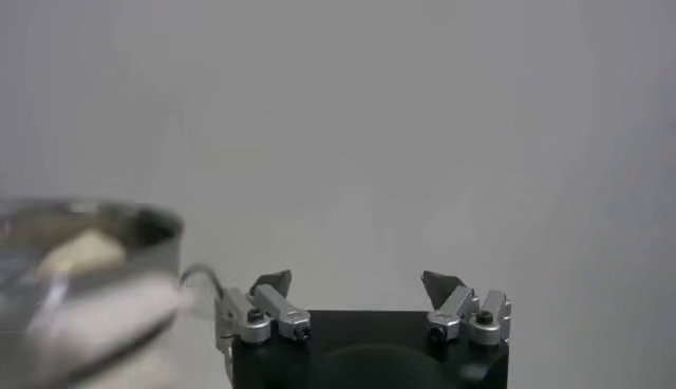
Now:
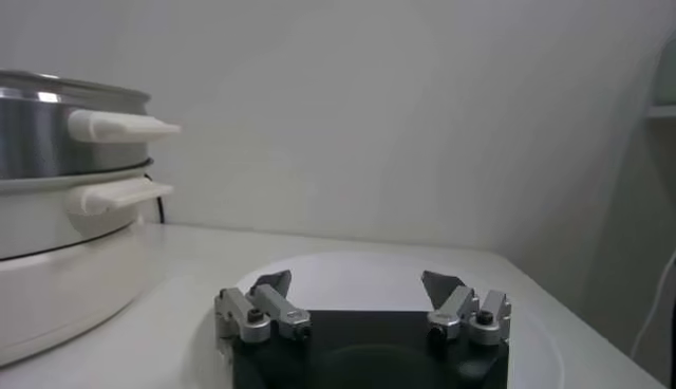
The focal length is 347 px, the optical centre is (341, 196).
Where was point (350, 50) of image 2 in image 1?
[447, 147]
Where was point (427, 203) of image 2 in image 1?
[552, 356]
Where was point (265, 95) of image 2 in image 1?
[340, 197]
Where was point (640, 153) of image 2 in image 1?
out of view
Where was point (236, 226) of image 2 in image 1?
hidden
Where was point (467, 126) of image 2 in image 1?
[623, 255]
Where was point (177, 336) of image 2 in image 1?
out of view
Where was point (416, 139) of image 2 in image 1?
[538, 266]
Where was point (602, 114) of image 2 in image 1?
out of view
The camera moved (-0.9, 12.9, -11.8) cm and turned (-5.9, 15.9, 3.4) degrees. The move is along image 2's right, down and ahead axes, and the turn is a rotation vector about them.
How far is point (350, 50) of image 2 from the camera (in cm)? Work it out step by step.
Same point in image 1: (447, 147)
Lens distortion: small
With the camera's turn undone = (447, 147) rotated by (5.9, -15.9, -3.4) degrees = (345, 109)
Parallax in y = 109 - 50 = 59 px
Pixels from centre = 109 - 196 = -87 px
Depth = (focal length * move down - pixels from centre * move ahead) / parallax = (347 * 12.9 - (-87) * (-11.8)) / 59 = (4476.3 - 1026.6) / 59 = 3449.7 / 59 = 58.5 cm
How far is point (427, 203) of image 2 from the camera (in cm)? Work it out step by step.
Same point in image 1: (552, 356)
Lens distortion: small
With the camera's turn undone = (552, 356) rotated by (5.9, -15.9, -3.4) degrees = (438, 291)
Parallax in y = 291 - 203 = 88 px
Pixels from centre = 291 - 196 = 95 px
Depth = (focal length * move down - pixels from centre * move ahead) / parallax = (347 * 12.9 - 95 * (-11.8)) / 88 = (4476.3 - (-1121)) / 88 = 5597.3 / 88 = 63.6 cm
